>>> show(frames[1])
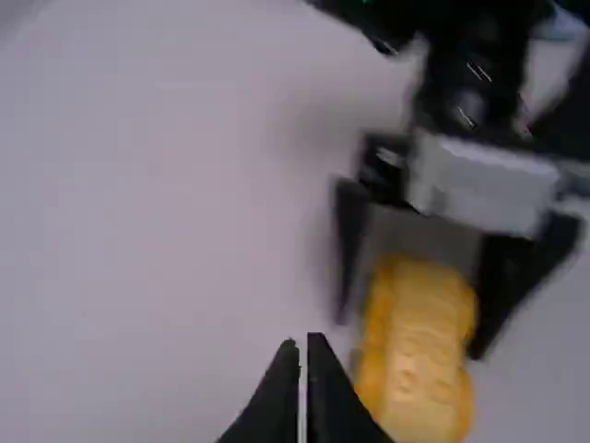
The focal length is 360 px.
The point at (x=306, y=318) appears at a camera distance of 0.222 metres.
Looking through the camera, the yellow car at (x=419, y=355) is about 0.174 metres away.
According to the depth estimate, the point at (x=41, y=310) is 0.221 metres from the camera.
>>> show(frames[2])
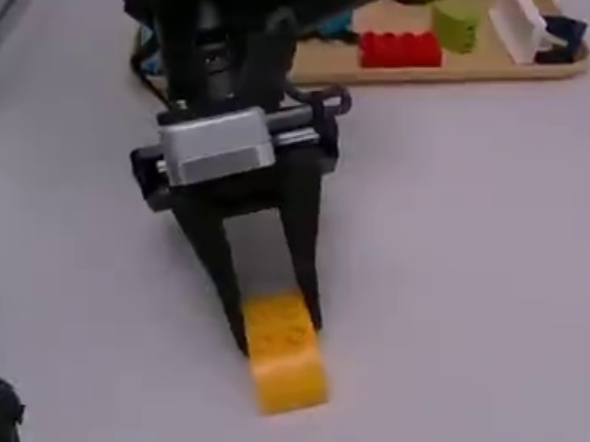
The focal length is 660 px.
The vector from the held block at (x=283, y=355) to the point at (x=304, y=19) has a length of 0.167 metres.
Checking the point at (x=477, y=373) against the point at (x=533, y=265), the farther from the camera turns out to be the point at (x=533, y=265).
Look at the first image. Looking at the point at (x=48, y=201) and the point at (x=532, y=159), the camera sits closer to the point at (x=532, y=159).
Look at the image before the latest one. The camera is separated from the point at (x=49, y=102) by 0.314 metres.
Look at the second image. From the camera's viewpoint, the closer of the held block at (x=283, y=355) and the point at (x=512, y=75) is the held block at (x=283, y=355).
